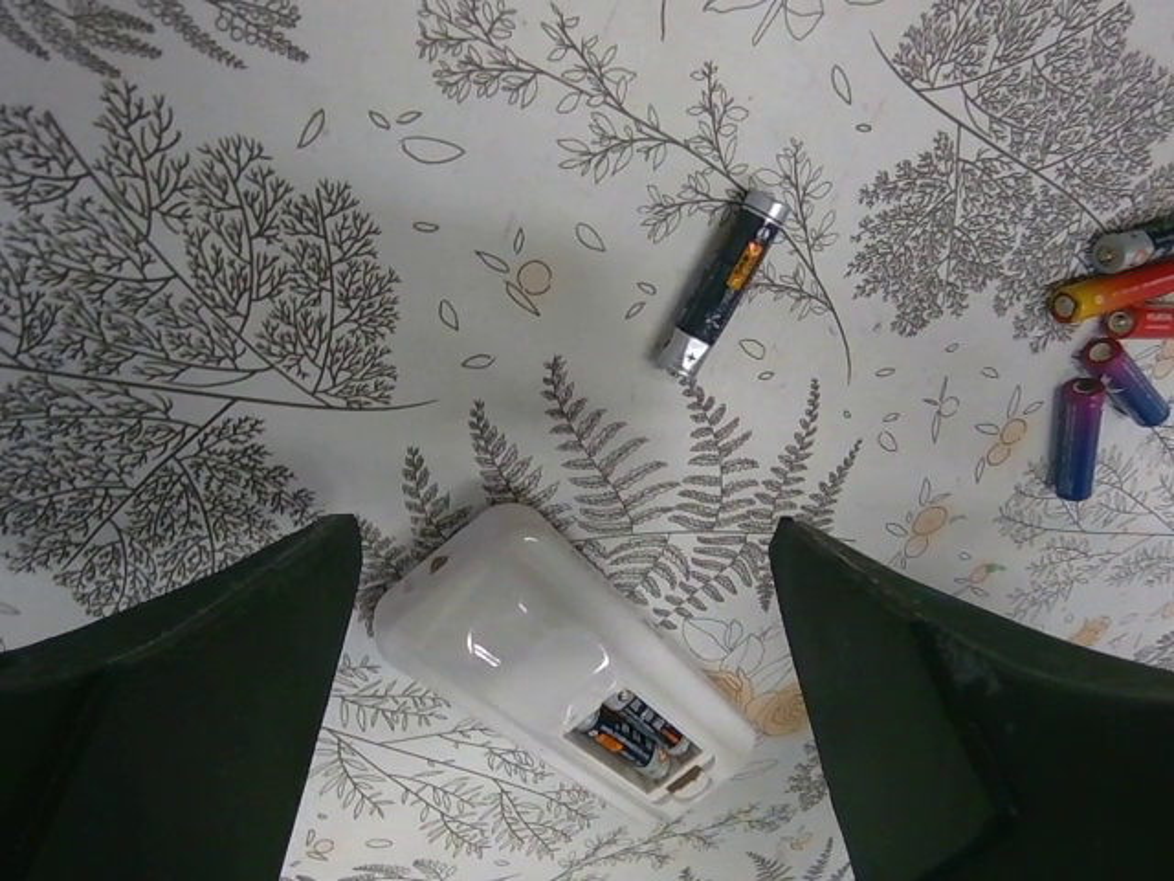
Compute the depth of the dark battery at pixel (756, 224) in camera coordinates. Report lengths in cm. About 15.0 centimeters.
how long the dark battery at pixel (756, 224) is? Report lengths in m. Best guess, 0.041 meters.
